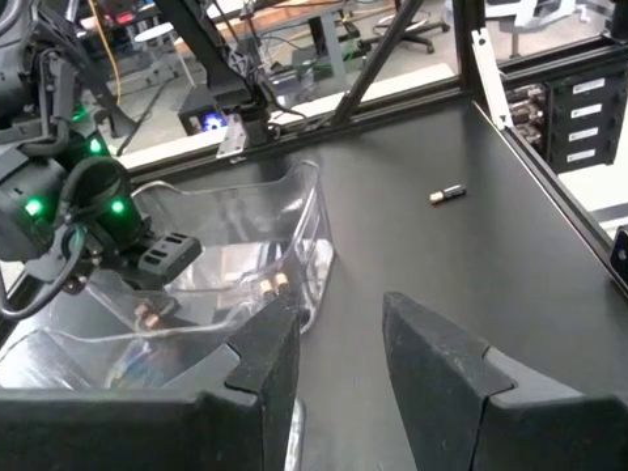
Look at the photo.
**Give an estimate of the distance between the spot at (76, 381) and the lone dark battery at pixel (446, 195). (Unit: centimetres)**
47.0 centimetres

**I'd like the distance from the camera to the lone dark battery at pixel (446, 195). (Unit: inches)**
21.7 inches

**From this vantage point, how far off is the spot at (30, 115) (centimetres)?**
32.6 centimetres

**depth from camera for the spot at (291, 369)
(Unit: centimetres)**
8.6 centimetres

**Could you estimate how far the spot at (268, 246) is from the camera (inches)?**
22.0 inches

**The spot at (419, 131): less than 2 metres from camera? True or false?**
true

